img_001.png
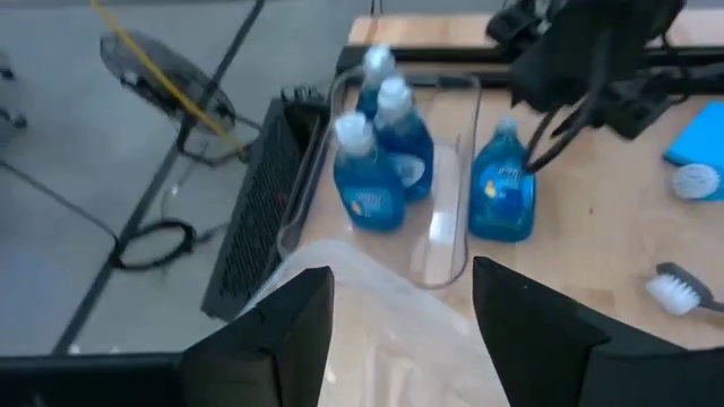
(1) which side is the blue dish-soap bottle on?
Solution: right
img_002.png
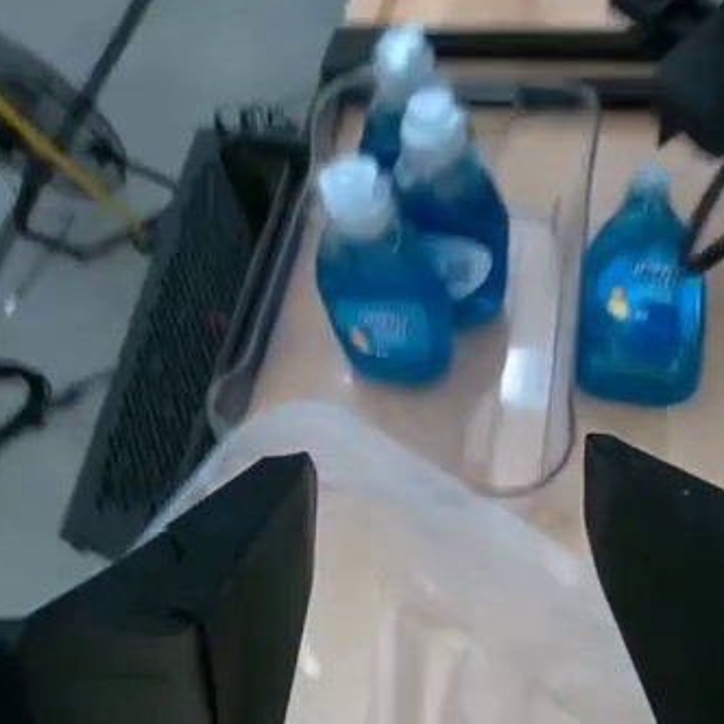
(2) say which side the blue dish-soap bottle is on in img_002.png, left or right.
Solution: right
